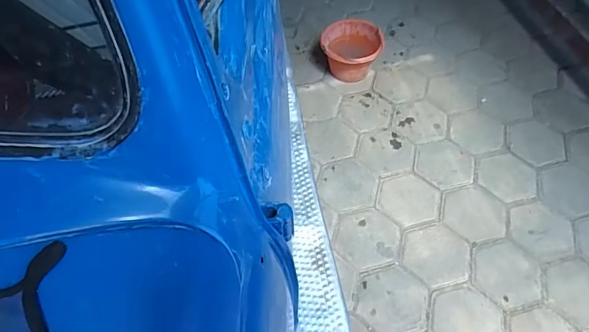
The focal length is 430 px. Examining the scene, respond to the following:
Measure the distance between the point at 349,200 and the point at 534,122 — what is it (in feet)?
2.423

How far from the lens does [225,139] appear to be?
402mm

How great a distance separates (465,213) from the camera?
1.351m

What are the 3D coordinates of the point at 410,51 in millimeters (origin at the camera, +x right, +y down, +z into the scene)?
(477, -468, 1749)

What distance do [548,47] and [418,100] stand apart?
543mm

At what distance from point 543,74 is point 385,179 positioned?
0.767 metres

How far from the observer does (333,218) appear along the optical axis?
1354 mm

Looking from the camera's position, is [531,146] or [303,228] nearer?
[303,228]

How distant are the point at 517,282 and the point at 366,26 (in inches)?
40.41

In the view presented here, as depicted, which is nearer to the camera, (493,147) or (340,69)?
(493,147)

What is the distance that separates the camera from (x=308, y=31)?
1.828m

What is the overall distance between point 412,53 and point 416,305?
1020 millimetres

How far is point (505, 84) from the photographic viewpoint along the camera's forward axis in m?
1.665

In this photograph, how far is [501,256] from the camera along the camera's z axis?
1.261 m

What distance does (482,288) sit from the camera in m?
1.219

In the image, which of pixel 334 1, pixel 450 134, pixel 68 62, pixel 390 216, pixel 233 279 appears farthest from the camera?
pixel 334 1

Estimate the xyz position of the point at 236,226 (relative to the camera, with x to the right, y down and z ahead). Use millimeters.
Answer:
(-57, 59, 417)

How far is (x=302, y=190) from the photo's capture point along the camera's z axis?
3.847 feet

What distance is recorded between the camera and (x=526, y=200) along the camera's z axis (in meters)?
1.353

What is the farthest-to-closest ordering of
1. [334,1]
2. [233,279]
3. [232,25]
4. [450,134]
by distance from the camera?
[334,1] > [450,134] > [232,25] > [233,279]

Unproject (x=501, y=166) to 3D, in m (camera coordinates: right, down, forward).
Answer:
(0.696, 0.001, 1.437)

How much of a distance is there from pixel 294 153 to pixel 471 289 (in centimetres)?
63.2

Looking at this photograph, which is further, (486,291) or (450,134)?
(450,134)
